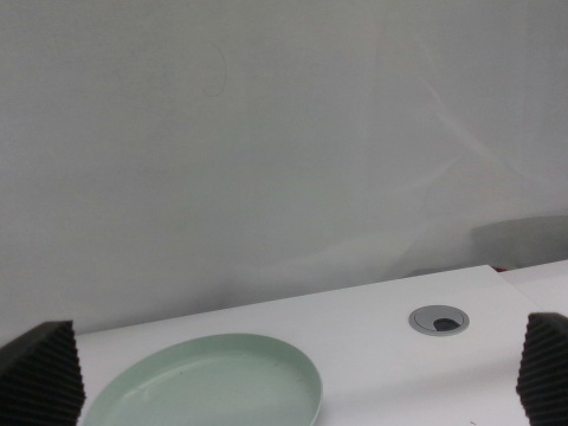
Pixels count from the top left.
Say which is more distant from the camera: the spot at (134, 27) or the spot at (243, 299).
Answer: spot at (243, 299)
In this picture, how far from the camera is the spot at (86, 152) (inches)? Just the number.
Answer: 21.3
Quick one: depth of the spot at (484, 56) (inches)? Just the number.
Answer: 24.0
